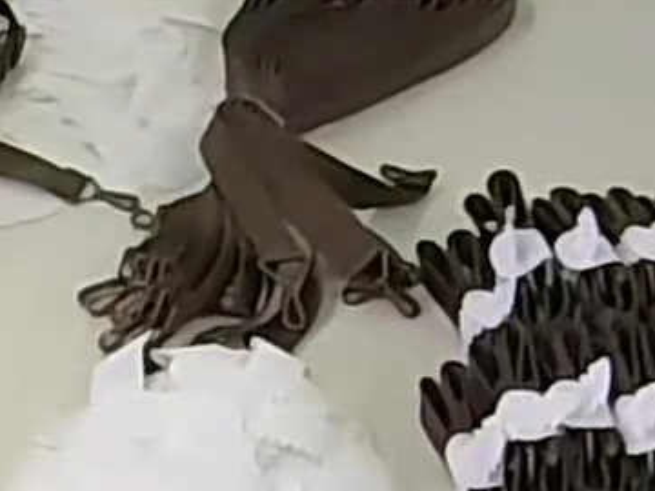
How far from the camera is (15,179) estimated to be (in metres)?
1.223

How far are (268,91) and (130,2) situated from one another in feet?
0.923

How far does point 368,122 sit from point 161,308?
1.251ft

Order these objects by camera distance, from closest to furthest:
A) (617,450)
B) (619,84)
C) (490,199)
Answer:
(617,450) → (490,199) → (619,84)

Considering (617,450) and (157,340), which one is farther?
(157,340)

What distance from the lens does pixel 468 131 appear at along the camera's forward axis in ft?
4.312

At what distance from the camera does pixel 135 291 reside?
1062mm

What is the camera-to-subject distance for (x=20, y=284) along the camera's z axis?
3.567ft

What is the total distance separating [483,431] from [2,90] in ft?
2.252

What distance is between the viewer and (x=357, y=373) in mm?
1005

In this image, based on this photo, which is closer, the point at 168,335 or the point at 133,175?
the point at 168,335

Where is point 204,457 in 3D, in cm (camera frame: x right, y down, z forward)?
(-8.2, 14.1, 88.9)

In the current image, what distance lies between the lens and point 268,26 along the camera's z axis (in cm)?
146.3

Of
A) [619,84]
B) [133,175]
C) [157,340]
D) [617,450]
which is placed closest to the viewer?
[617,450]

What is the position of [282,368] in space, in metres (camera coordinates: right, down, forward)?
(-0.033, 0.090, 0.979)

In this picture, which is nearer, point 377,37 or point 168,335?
point 168,335

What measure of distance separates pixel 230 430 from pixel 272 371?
3.00 inches

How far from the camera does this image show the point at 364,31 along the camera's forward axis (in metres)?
1.487

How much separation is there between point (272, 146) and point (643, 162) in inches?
13.10

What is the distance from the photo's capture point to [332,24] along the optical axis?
1.488 m

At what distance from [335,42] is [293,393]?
0.597 m

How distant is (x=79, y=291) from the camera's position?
108.7 cm

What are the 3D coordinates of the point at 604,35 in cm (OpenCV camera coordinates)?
(30.8, -23.3, 153.5)
